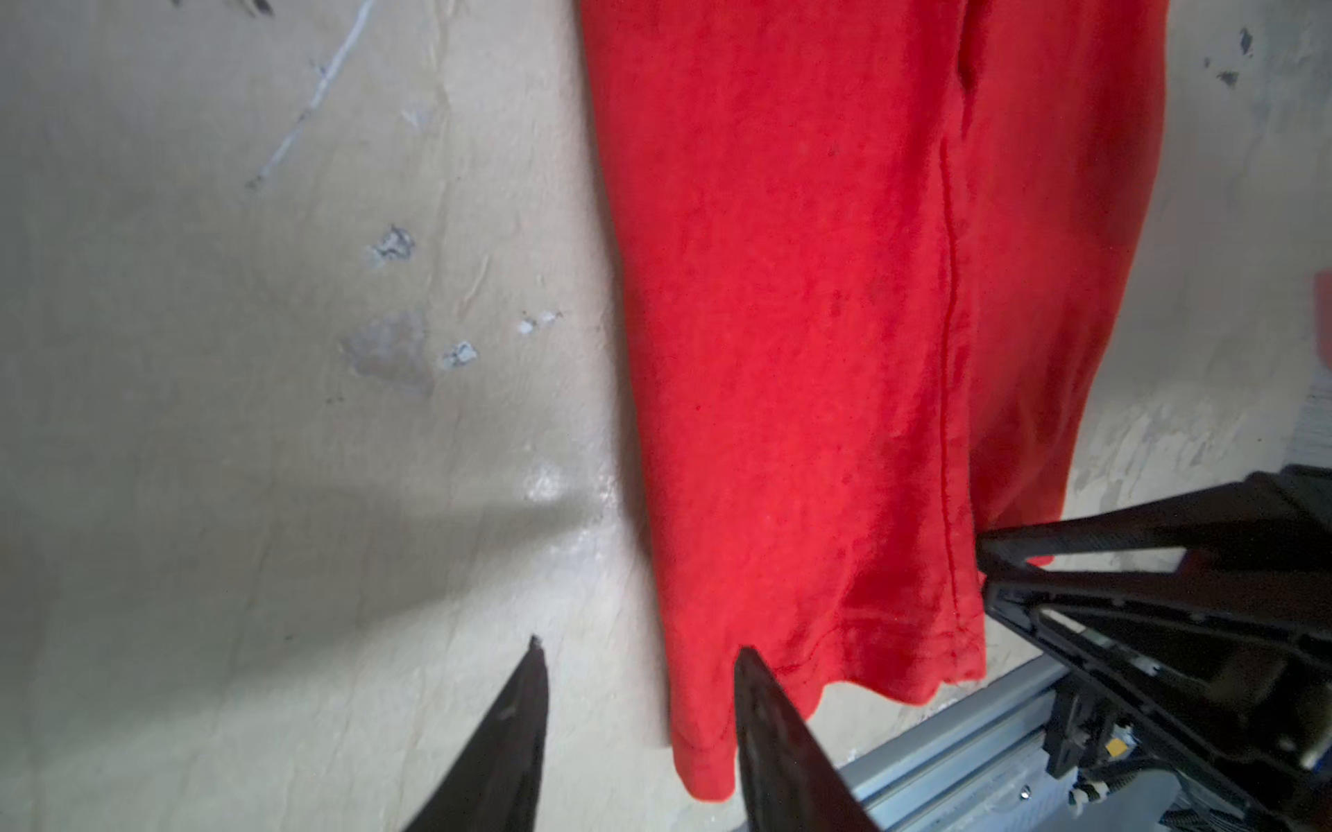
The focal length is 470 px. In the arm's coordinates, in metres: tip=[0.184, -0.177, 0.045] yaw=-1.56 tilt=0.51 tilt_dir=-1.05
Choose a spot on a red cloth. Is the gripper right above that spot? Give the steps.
Red cloth: at (881, 171)
Where the gripper would land: (579, 577)
Offset right in the picture ≈ 0.088 m
Offset up in the picture ≈ 0.101 m
Picture right, in the arm's axes = (cos(yaw), sin(yaw)) = (cos(-1.56), sin(-1.56)) = (0.011, -1.000)
Picture up, in the arm's axes = (-sin(yaw), cos(yaw)) = (1.000, 0.011)
Move = offset right · picture right + offset up · picture up = 0.088 · (0.011, -1.000) + 0.101 · (1.000, 0.011) = (0.102, -0.087) m
Goal = tip + move = (0.184, -0.177) + (0.102, -0.087) = (0.286, -0.264) m
Length of the move = √(0.102² + (-0.087)²) = 0.134 m
Lined up (within 0.02 m)? 0.134 ≥ 0.02, so no
